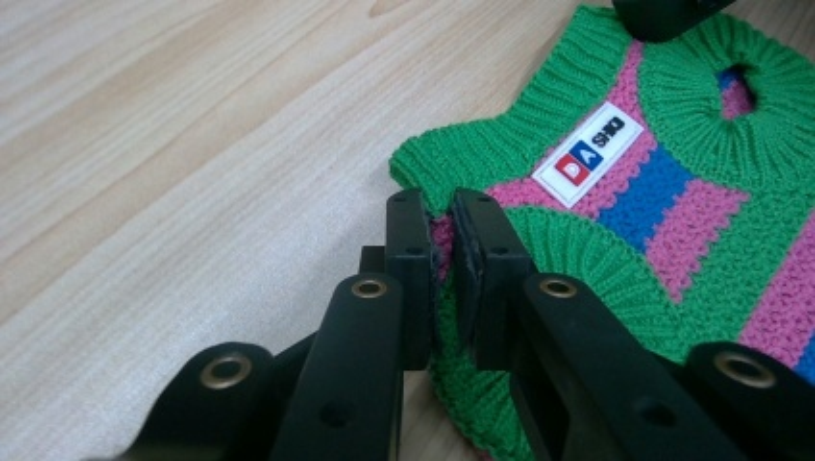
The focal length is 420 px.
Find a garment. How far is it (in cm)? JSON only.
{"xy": [683, 237], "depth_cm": 10.4}
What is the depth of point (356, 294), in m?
0.07
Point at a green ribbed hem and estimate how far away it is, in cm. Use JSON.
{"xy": [477, 154], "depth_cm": 11.1}
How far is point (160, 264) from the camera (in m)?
0.11
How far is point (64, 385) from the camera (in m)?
0.10
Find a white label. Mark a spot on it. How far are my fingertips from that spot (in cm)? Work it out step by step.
Where the fingertips would meet: pixel (444, 238), depth ~ 11.2 cm
White label: pixel (587, 154), depth ~ 11.2 cm
Forward = object depth - fingertip depth = 11.2 - 11.2 = 0.0 cm
Right of the fingertips ~ 3.8 cm
Down from the fingertips ~ -2.2 cm
Total distance = sqrt(forward**2 + right**2 + down**2) = sqrt(0.0**2 + 3.8**2 + (-2.2)**2) = 4.4 cm
